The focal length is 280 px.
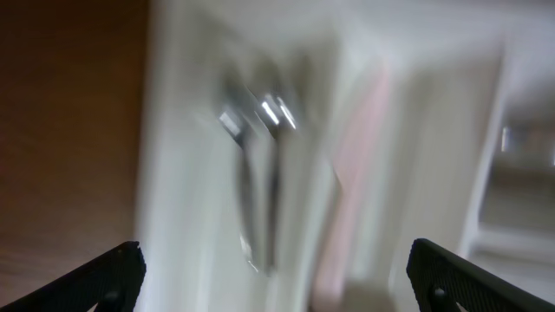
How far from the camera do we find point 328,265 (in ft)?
0.680

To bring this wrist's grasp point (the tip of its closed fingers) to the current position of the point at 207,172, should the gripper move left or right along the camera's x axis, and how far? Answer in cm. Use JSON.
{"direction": "left", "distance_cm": 5.1}

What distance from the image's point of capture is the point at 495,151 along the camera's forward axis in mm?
189

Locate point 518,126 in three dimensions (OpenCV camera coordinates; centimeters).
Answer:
(16.0, -2.0, 18.6)

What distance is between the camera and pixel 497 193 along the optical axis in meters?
0.192

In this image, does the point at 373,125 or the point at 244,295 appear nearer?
the point at 373,125

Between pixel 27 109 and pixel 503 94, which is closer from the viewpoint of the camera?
pixel 503 94

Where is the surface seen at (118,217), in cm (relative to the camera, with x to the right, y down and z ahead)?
(-12.3, 4.7, 21.5)

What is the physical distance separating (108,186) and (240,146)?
10.7 centimetres

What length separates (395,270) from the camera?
20.3cm

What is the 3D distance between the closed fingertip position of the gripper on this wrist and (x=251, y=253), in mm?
124

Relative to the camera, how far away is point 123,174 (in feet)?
0.694

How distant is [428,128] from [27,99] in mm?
293

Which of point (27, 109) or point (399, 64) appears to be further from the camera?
point (27, 109)

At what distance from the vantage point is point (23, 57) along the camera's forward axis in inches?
8.13

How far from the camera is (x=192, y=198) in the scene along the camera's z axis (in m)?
0.209

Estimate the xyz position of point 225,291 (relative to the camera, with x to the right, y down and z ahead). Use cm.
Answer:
(-4.1, 10.4, 21.6)

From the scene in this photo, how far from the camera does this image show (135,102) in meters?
0.205

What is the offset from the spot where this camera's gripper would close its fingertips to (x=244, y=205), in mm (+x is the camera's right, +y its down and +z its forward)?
(-24, 3, 112)

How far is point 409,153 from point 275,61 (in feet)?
0.369

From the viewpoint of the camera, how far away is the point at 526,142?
186 mm

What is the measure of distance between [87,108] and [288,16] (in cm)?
16.2

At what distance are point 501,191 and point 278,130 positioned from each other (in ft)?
0.522

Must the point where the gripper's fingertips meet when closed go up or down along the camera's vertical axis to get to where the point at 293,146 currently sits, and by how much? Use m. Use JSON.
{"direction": "up", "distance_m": 0.041}

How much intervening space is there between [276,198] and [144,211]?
101 millimetres
